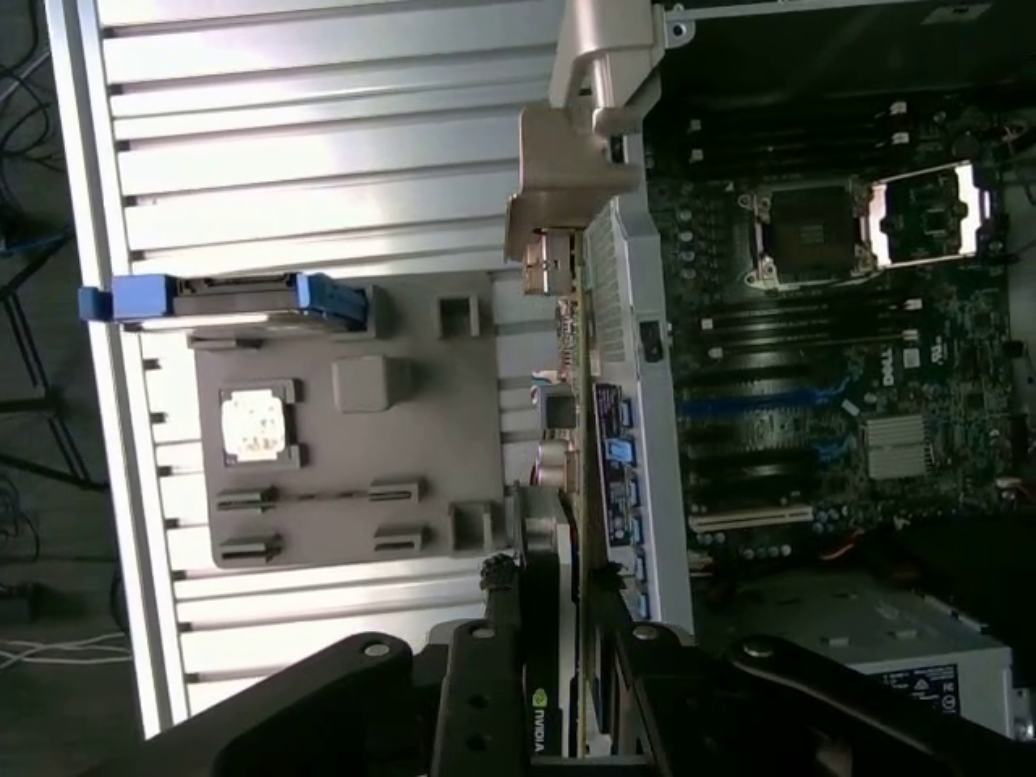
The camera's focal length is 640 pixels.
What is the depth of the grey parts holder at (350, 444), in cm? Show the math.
Actual span ≈ 21.5 cm
Opposite edges: (203, 432), (497, 411)
Span in the image = √((497 − 203)² + (432 − 411)²) = 295 px
Distance = focal length × actual span ÷ span in the image = 640 × 21.5 ÷ 295 = 46.6 cm
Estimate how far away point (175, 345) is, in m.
0.468
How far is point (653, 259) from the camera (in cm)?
30.2
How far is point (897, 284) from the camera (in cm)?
45.4
